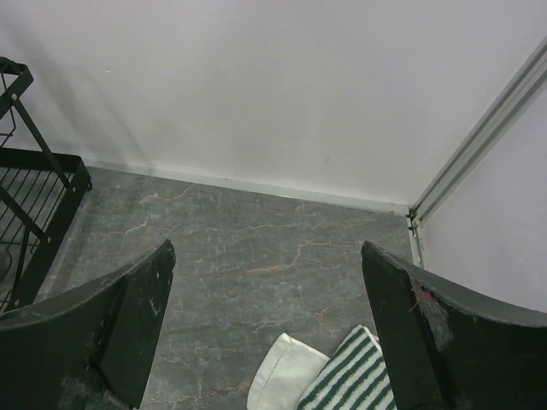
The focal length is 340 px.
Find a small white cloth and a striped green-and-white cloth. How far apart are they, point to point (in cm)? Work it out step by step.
Small white cloth: pixel (291, 366), depth ≈ 46.6 cm
Striped green-and-white cloth: pixel (354, 380), depth ≈ 45.9 cm
Offset in the image plane ≈ 8.7 cm
Depth offset = 46.6 − 45.9 = 0.7 cm
Straight-line distance = √(offset in the image plane² + depth offset²) = √(8.7² + 0.7²) = 8.7 cm
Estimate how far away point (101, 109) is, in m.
0.57
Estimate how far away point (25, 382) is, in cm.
6.1
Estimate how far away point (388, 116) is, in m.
0.52
